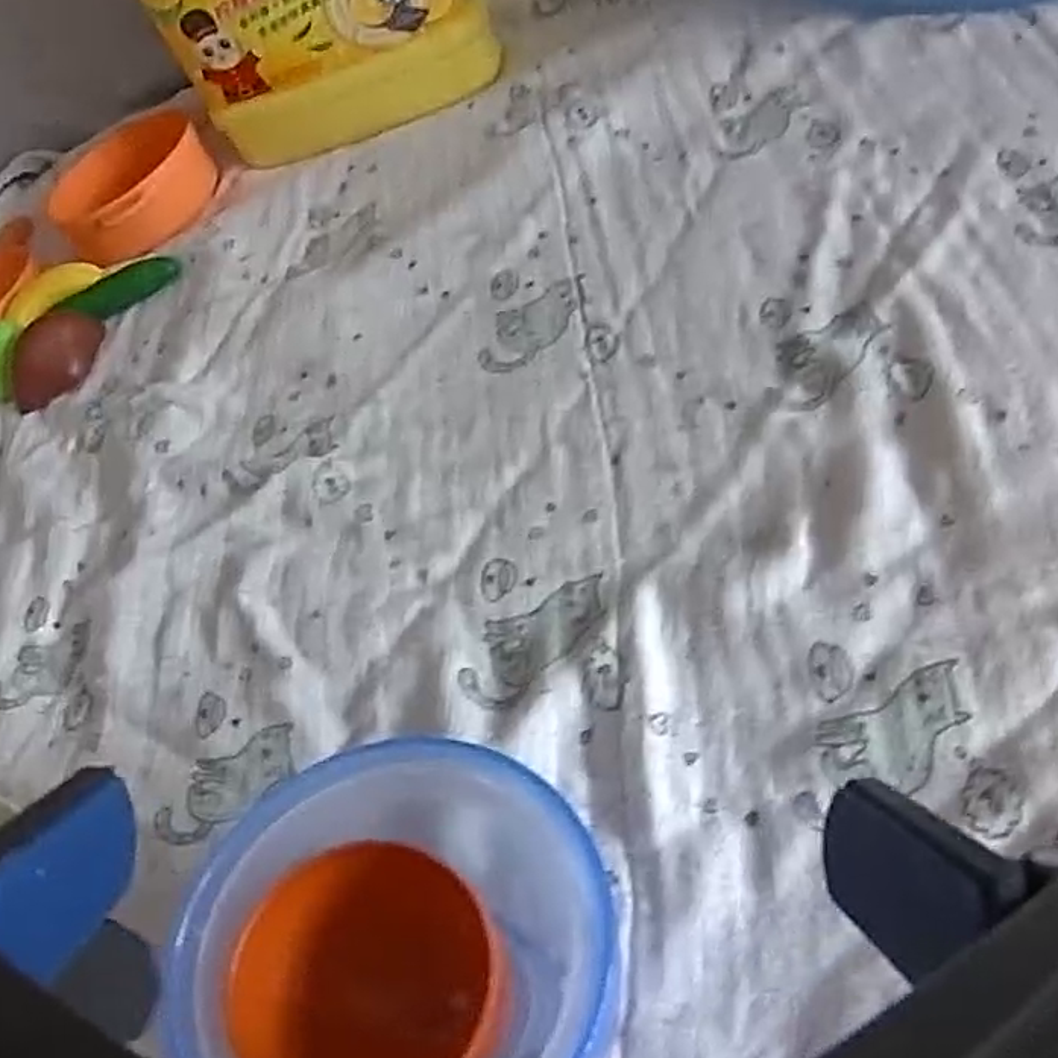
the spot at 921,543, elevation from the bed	0.000 m
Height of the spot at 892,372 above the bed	0.000 m
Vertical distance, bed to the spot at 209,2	0.096 m
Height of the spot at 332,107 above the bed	0.021 m
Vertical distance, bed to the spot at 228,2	0.092 m
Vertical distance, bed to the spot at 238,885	0.040 m
